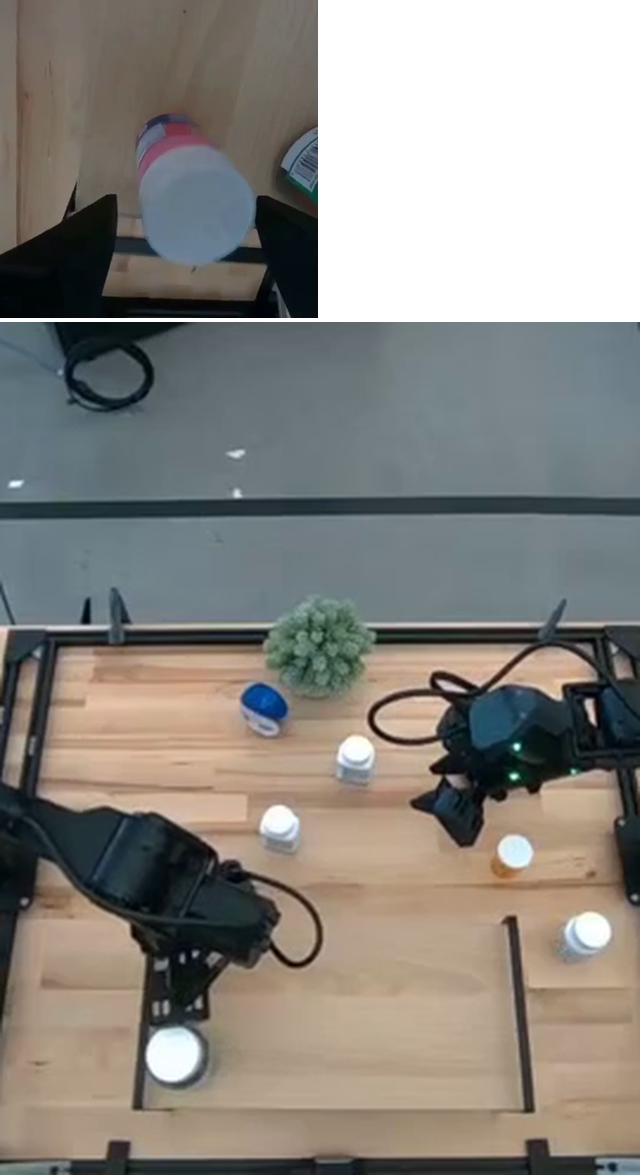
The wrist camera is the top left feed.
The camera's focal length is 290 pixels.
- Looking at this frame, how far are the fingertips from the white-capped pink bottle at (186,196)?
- It measures 0.020 metres.
